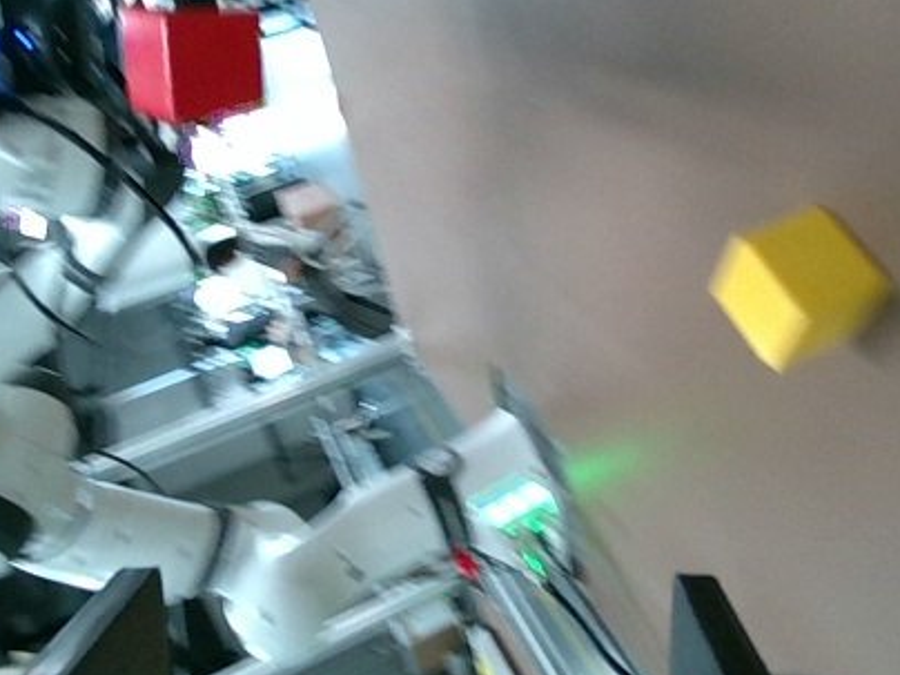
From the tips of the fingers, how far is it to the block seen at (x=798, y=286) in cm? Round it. 26 centimeters
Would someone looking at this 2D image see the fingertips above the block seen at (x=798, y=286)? no
